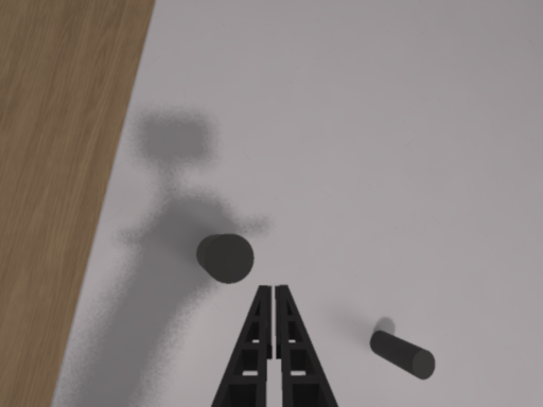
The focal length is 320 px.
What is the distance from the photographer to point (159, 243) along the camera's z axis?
0.29 meters

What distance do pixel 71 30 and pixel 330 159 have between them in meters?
1.27

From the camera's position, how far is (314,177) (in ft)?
1.15

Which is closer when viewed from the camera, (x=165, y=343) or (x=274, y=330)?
(x=165, y=343)

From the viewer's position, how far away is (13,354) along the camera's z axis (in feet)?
3.32

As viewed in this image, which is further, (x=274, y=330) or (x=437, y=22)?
(x=437, y=22)

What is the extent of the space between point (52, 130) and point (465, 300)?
129.2cm

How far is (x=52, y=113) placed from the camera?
1.11 meters

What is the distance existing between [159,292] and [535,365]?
1.618 ft

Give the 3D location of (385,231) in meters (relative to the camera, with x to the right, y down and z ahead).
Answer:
(0.134, 0.033, 0.373)

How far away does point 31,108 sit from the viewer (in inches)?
43.15

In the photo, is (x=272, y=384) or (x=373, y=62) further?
(x=373, y=62)

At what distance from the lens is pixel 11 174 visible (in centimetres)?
105.9

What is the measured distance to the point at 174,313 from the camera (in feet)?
0.96

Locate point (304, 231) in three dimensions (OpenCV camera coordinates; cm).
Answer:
(3.6, 3.0, 34.1)

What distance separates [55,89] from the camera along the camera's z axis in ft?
3.69

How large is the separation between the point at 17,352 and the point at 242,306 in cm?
112.0

